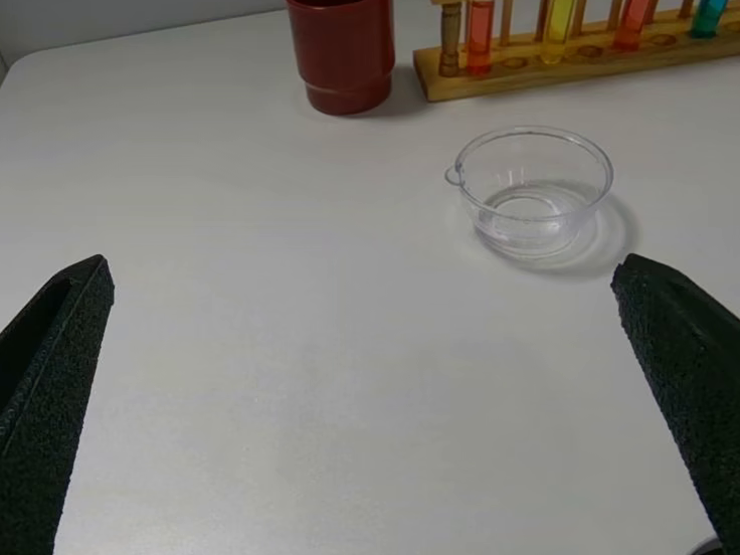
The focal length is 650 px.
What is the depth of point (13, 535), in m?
0.08
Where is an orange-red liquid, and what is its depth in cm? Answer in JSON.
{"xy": [480, 6], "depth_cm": 46.6}
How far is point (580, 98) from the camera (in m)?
0.48
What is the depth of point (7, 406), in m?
0.09
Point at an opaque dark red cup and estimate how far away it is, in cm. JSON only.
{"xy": [355, 69], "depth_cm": 48.3}
